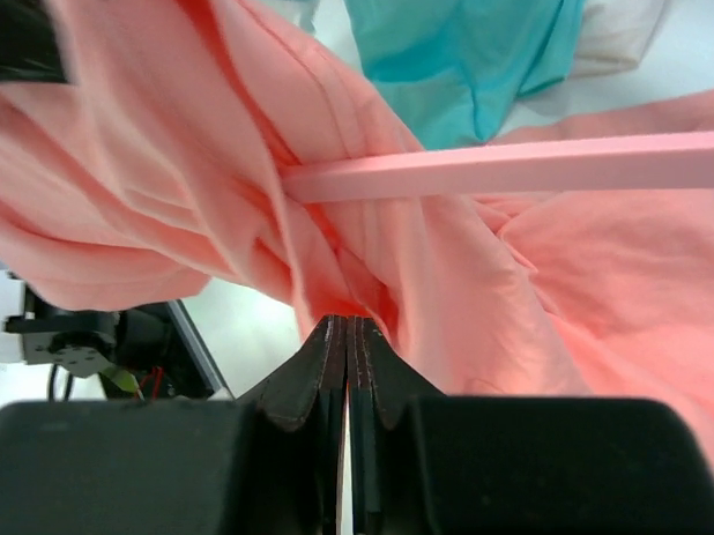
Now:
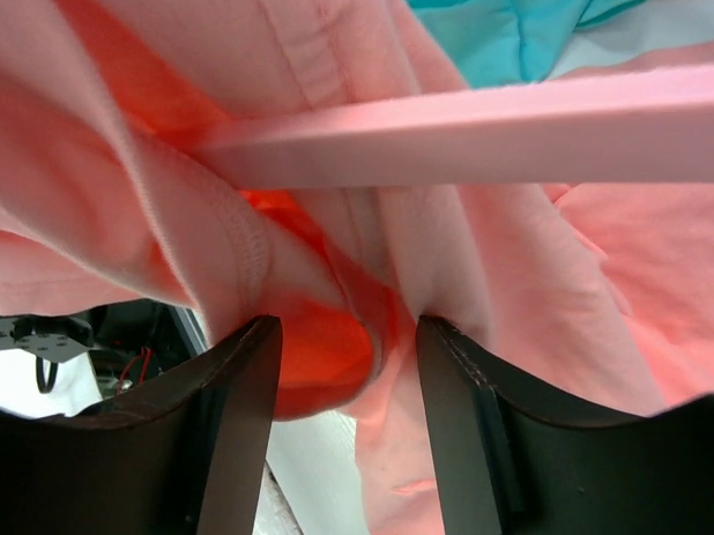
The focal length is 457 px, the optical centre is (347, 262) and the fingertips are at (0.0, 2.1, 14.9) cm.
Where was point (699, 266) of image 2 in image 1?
[608, 275]
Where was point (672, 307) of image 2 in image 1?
[594, 309]
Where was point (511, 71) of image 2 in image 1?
[468, 129]
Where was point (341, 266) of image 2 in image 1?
[349, 264]
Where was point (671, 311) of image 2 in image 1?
[593, 312]
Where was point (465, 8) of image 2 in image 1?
[430, 82]
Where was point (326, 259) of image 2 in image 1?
[338, 260]
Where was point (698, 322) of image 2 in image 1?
[613, 320]
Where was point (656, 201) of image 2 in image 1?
[573, 225]
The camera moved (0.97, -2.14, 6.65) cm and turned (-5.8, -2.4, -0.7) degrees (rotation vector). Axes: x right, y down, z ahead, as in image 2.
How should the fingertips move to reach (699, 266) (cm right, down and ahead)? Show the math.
In image 1: (608, 275)
Lens distortion: small
Without the rotation = (608, 275) rotated by (5.8, 2.4, 0.7) degrees = (635, 232)
Disparity in x = 635 - 699 = -64 px
Pixels from centre = 635 - 347 = 288 px
Depth = (focal length * move right - pixels from centre * move ahead) / disparity = (457 * 0.97 - 288 * 6.65) / (-64) = (443.29 - 1915.2) / (-64) = -1471.91 / (-64) = 23.0 cm
Right of the camera: about 18.0 cm
Down from the camera: about 0.2 cm
From the fingertips = (right, down, depth) - fingertips = (18.0, 0.2, 23.0) - (0.0, 2.1, 14.9) = (18.0, -1.9, 8.1) cm
Is that point where the fingertips would close? no
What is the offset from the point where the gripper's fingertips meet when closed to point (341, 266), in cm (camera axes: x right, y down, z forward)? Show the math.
In image 1: (349, 264)
Lens distortion: small
Without the rotation = (349, 264) rotated by (5.8, 2.4, 0.7) degrees = (368, 218)
Disparity in y = 218 - 266 = -48 px
Pixels from centre = 218 - 262 = -44 px
Depth = (focal length * move down - pixels from centre * move ahead) / disparity = (457 * (-2.14) - (-44) * 6.65) / (-48) = (-977.98 - (-292.6)) / (-48) = -685.38 / (-48) = 14.3 cm
Right of the camera = (x - centre x) * depth / focal length = (341 - 347) * 14.3 / 457 = -0.2 cm
Down from the camera = (y - centre y) * depth / focal length = (266 - 262) * 14.3 / 457 = 0.1 cm
From the fingertips = (right, down, depth) - fingertips = (-0.2, 0.1, 14.3) - (0.0, 2.1, 14.9) = (-0.2, -2.0, -0.6) cm
Is that point where the fingertips would close? maybe
